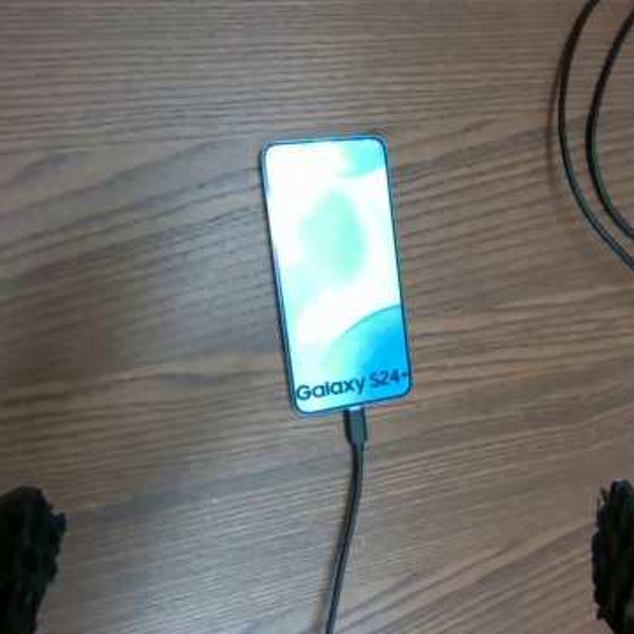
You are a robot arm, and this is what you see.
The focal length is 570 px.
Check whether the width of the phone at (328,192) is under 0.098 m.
yes
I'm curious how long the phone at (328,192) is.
It measures roughly 16 cm.
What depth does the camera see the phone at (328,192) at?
About 33 cm.
